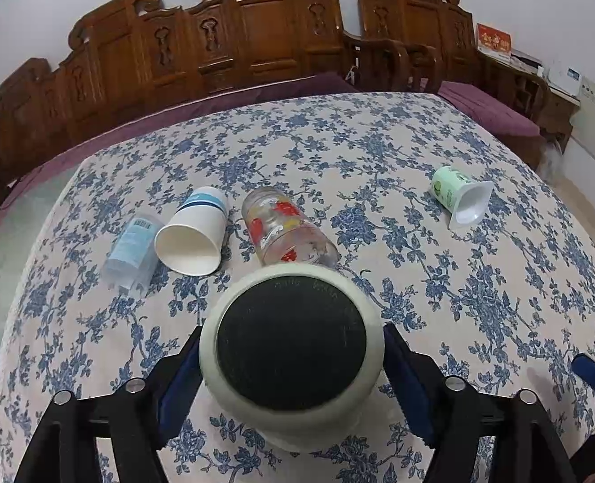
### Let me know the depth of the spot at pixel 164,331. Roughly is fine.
About 24 cm.

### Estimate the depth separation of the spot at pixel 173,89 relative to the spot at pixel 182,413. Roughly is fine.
About 97 cm.

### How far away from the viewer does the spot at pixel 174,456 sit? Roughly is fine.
About 16 cm.

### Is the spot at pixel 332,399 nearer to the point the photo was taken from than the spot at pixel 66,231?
Yes.

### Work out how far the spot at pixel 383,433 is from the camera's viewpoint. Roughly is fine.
About 17 cm.

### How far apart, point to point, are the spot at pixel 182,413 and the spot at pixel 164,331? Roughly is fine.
About 19 cm.

